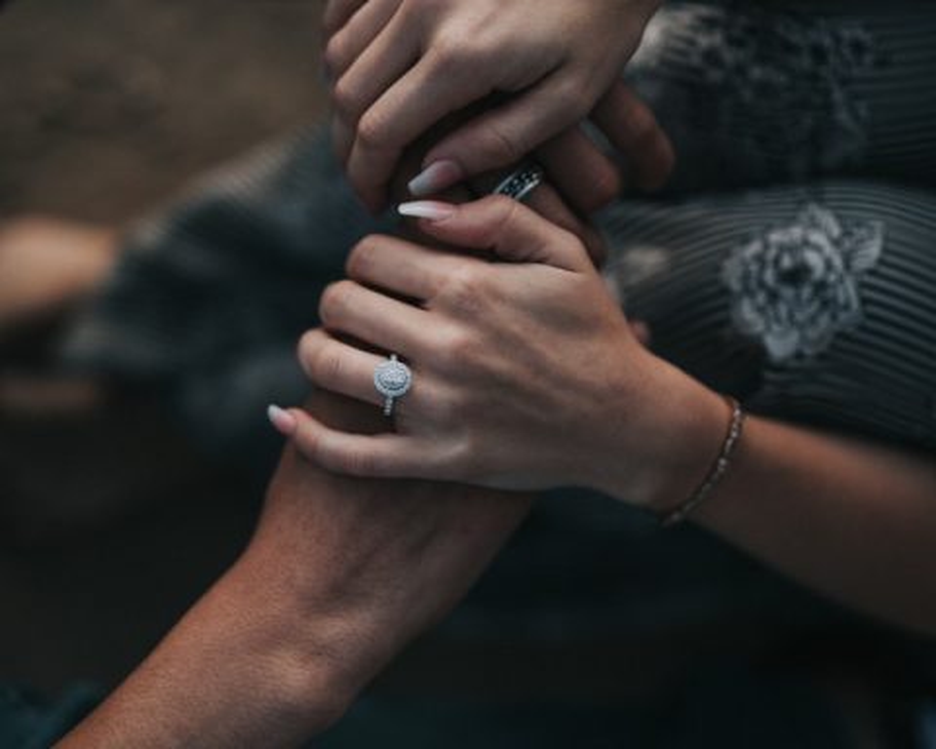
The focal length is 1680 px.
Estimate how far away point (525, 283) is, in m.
0.539
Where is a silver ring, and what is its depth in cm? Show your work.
Pixel: (392, 381)
Endpoints: (389, 414), (394, 354)
Apparent size = √((394 − 389)² + (414 − 354)²) = 60 px
True size ≈ 1.9 cm
Distance from the camera = focal length × true size ÷ apparent size = 1680 × 1.9 ÷ 60 = 53.2 cm
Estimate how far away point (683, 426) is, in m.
0.554
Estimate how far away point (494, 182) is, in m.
0.560
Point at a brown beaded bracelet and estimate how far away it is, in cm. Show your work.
Pixel: (714, 469)
Endpoints: (669, 527), (743, 410)
Apparent size = √((743 − 669)² + (527 − 410)²) = 138 px
True size ≈ 4.7 cm
Distance from the camera = focal length × true size ÷ apparent size = 1680 × 4.7 ÷ 138 = 57.2 cm
